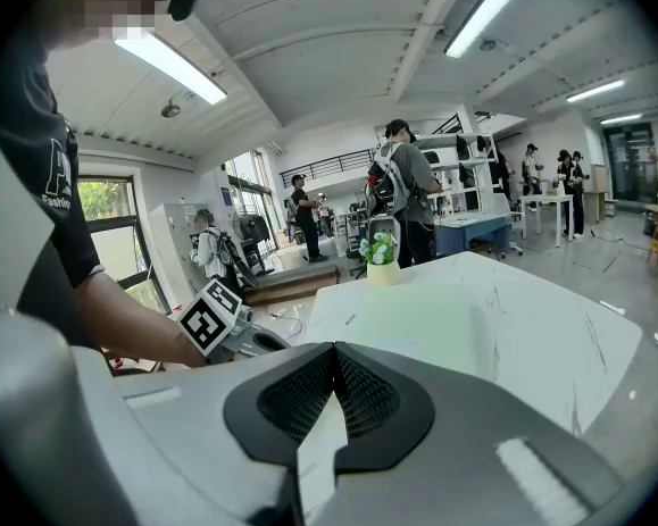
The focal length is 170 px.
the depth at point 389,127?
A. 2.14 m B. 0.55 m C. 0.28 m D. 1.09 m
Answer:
D.
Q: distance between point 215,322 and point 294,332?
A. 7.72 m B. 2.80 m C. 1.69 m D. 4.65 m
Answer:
C.
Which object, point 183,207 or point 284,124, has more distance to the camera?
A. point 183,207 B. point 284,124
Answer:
B.
